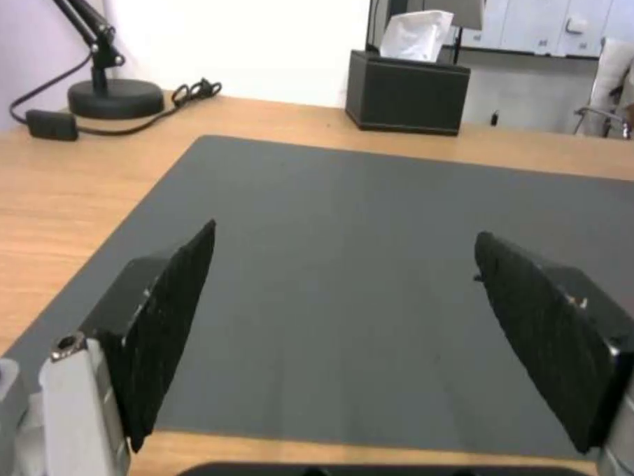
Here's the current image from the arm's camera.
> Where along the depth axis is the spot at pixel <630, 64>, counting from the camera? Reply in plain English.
Close to 189.4 cm.
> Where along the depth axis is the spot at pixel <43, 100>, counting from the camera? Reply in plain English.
Close to 69.4 cm.
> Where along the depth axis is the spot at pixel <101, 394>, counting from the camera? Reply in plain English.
Close to 7.4 cm.
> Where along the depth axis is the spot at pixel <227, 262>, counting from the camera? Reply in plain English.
Close to 27.7 cm.
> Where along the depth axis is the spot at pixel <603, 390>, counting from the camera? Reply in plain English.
Close to 7.4 cm.
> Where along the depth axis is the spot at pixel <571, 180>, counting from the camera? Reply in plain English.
Close to 51.0 cm.
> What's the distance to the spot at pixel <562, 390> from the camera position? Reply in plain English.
Roughly 8.6 cm.
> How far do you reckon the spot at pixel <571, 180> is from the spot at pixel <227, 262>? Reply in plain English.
Close to 52.1 cm.
